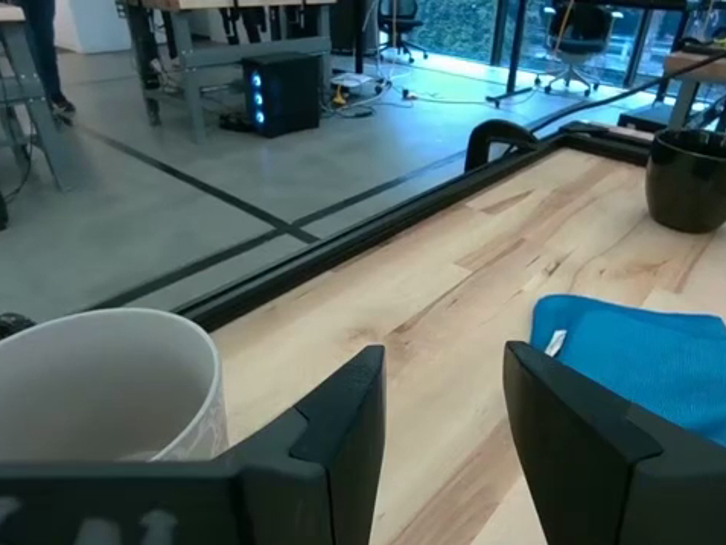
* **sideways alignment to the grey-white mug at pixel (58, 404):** left 0.16 meters
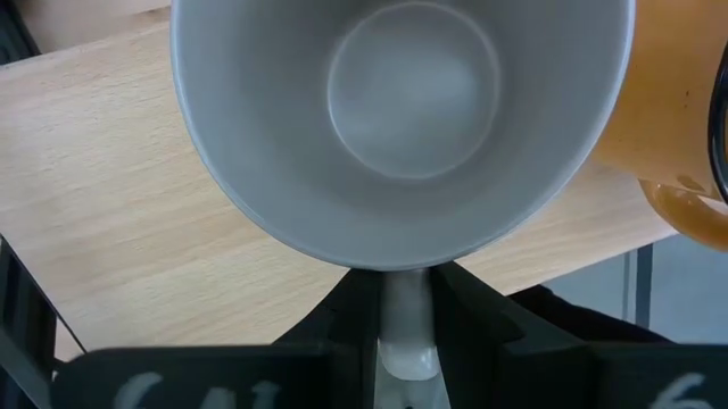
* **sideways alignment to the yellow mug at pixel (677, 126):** right 0.09 meters
